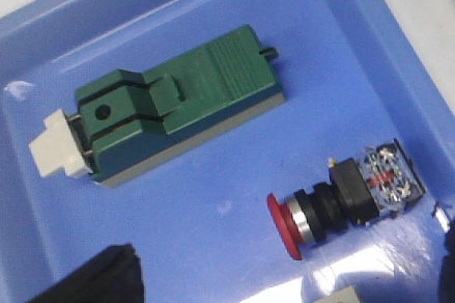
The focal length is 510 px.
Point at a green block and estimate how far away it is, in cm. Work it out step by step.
Position in the image: (141, 118)
Endpoints: (82, 144), (273, 49)
Apparent size = sqrt((273 - 82)**2 + (144 - 49)**2) = 213 px
Real size ~ 11.7 cm
Distance from the camera = focal length * real size / apparent size = 510 * 11.7 / 213 = 28.0 cm
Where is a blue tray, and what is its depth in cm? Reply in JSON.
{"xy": [222, 278], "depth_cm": 28.5}
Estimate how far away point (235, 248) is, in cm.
28.7
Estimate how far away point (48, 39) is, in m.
0.322
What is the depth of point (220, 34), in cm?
32.4
